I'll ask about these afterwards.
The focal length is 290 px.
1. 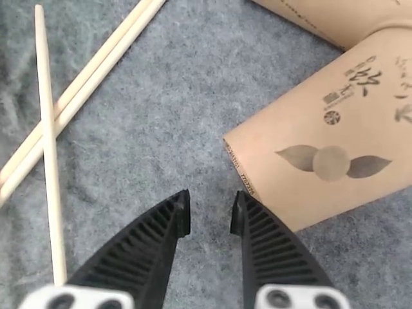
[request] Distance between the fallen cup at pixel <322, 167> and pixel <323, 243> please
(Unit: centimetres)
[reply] 6.8
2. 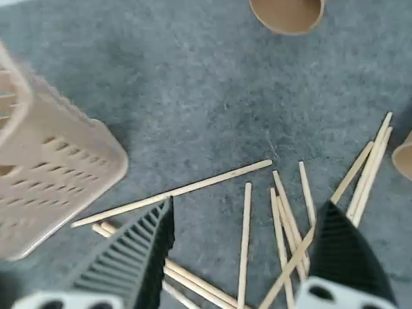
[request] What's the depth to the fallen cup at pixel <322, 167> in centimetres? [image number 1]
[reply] 10.9
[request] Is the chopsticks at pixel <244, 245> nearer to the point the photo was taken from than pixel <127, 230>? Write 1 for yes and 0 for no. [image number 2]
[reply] 0
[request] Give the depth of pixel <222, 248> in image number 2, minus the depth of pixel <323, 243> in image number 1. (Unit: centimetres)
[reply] 11.0
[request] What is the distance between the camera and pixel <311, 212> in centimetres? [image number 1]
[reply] 11.6
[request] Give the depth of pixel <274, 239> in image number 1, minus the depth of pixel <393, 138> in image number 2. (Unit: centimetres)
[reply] -18.4
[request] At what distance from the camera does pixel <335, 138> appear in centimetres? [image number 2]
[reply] 28.3
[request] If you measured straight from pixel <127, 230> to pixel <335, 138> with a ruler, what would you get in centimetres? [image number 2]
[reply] 24.2
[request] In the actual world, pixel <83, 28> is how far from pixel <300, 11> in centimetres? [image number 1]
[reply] 12.2
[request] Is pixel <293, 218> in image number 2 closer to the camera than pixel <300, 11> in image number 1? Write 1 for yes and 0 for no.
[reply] 0
